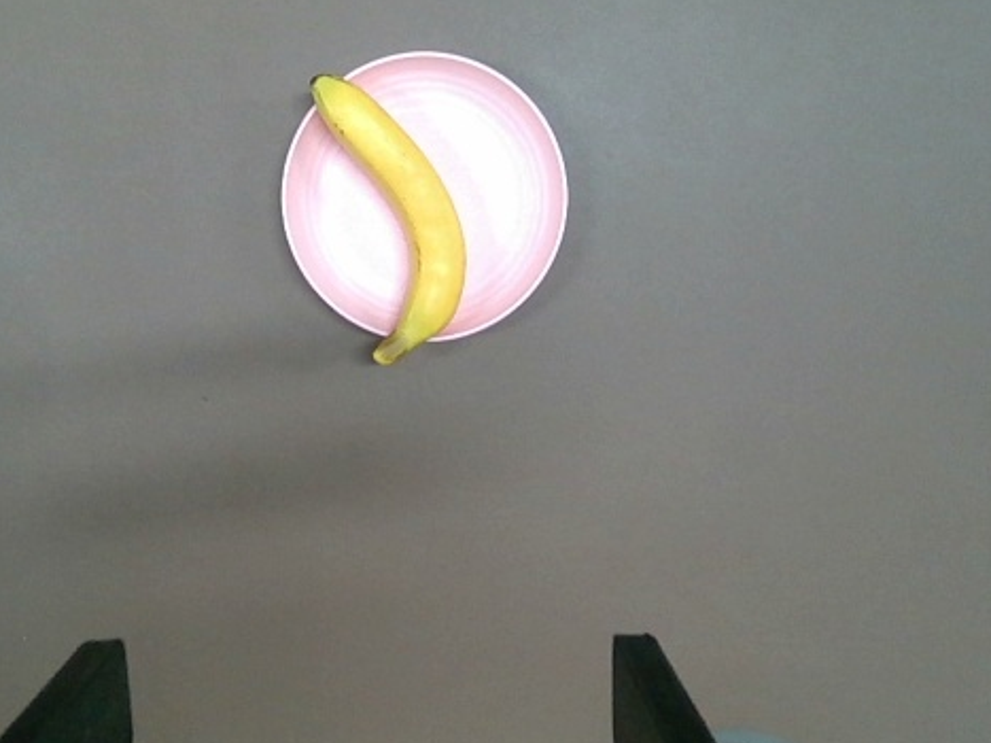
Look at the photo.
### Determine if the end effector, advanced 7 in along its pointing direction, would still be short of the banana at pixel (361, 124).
yes

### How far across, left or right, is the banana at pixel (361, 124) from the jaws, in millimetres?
left: 27

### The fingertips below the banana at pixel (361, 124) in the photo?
yes

